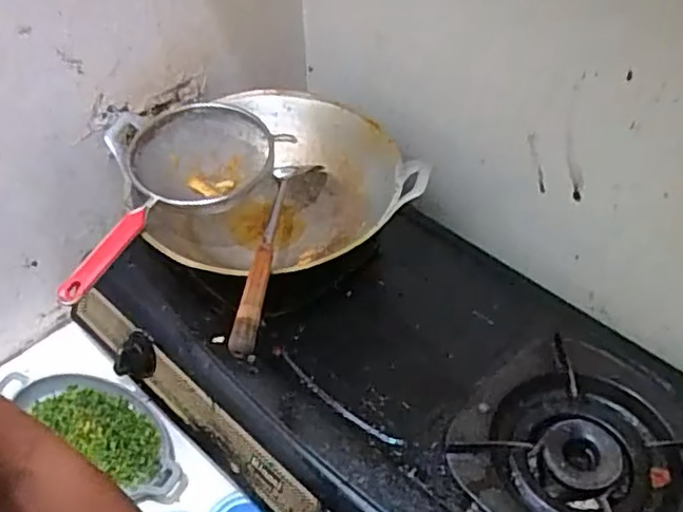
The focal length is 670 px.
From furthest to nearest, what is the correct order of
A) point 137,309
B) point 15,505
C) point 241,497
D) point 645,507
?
point 137,309 → point 241,497 → point 645,507 → point 15,505

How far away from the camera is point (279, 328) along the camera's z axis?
731mm

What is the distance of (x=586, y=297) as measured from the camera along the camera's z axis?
77.4 cm

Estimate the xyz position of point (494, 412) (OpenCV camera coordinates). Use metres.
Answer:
(0.148, 0.155, 0.655)

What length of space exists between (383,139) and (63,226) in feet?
1.30

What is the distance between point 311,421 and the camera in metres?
0.64

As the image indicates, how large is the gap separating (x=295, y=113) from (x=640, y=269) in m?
0.43

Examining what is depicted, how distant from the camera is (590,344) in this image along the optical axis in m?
0.71

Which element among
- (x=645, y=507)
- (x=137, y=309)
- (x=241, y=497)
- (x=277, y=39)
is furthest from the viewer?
(x=277, y=39)

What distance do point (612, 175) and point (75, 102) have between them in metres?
0.56

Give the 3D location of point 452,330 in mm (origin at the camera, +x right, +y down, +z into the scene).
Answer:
(118, 83, 727)

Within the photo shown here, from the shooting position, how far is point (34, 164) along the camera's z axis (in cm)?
73.0

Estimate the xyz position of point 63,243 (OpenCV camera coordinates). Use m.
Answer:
(-0.345, -0.014, 0.817)

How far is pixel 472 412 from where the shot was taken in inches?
25.68

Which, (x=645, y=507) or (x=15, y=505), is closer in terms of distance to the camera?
(x=15, y=505)

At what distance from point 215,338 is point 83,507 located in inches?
12.75

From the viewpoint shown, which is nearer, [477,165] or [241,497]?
[241,497]

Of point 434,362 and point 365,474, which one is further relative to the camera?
point 434,362

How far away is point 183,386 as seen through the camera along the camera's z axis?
0.71 metres

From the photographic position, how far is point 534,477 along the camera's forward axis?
624mm

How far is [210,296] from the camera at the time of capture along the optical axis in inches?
29.91

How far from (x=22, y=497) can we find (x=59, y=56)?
47.7 cm

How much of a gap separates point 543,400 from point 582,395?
39 mm
